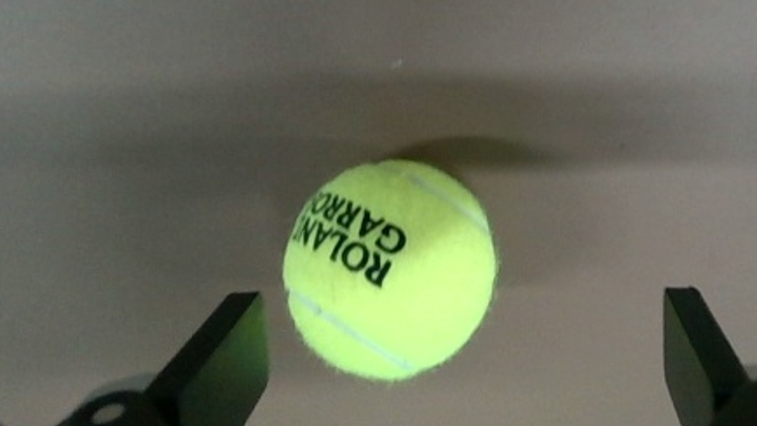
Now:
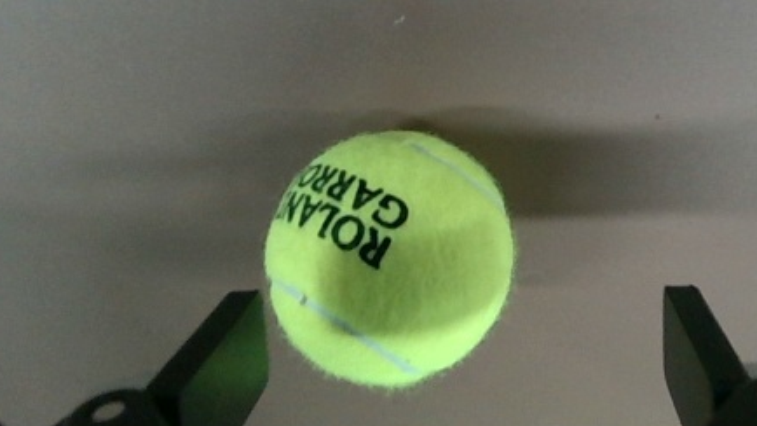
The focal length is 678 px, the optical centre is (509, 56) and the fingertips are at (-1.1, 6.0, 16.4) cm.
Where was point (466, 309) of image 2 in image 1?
[454, 319]
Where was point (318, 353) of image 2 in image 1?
[330, 354]
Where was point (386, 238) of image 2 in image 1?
[387, 261]
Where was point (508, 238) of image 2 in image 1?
[491, 256]
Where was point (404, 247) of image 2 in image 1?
[402, 269]
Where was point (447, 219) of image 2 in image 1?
[438, 244]
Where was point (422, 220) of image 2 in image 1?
[417, 246]
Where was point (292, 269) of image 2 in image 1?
[308, 285]
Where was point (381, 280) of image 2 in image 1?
[383, 296]
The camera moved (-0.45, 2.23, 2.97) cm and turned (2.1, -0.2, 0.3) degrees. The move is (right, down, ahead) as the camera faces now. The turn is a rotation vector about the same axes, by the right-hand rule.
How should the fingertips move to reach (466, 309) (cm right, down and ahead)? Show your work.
Match in image 1: (454, 319)
Lens distortion: small
With the camera's turn undone = (454, 319) rotated by (-2.1, 0.2, -0.3) degrees = (457, 348)
Parallax in y = 348 − 309 = 39 px
Pixels from centre = 348 − 56 = 292 px
Depth = (focal length × move down − pixels from centre × move ahead) ÷ parallax = (678 × 2.23 − 292 × 2.97) ÷ 39 = (1511.94 − 867.24) ÷ 39 = 644.7 ÷ 39 = 16.5 cm
Right of the camera = (x − centre x) × depth ÷ focal length = (466 − 509) × 16.5 ÷ 678 = -1.0 cm
Down from the camera = (y − centre y) × depth ÷ focal length = (309 − 56) × 16.5 ÷ 678 = 6.2 cm
Offset = (right, down, depth) − fingertips = (-1.0, 6.2, 16.5) − (-1.1, 6.0, 16.4) = (0.1, 0.2, 0.1) cm
Between the fingers? yes
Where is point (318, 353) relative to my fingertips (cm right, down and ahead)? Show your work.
Match in image 1: (330, 354)
Lens distortion: small
With the camera's turn undone = (330, 354) rotated by (-2.1, 0.2, -0.3) degrees = (331, 385)
Parallax in y = 385 − 353 = 32 px
Pixels from centre = 385 − 56 = 329 px
Depth = (focal length × move down − pixels from centre × move ahead) ÷ parallax = (678 × 2.23 − 329 × 2.97) ÷ 32 = (1511.94 − 977.13) ÷ 32 = 534.81 ÷ 32 = 16.7 cm
Right of the camera = (x − centre x) × depth ÷ focal length = (318 − 509) × 16.7 ÷ 678 = -4.7 cm
Down from the camera = (y − centre y) × depth ÷ focal length = (353 − 56) × 16.7 ÷ 678 = 7.3 cm
Offset = (right, down, depth) − fingertips = (-4.7, 7.3, 16.7) − (-1.1, 6.0, 16.4) = (-3.6, 1.3, 0.3) cm
Between the fingers? maybe
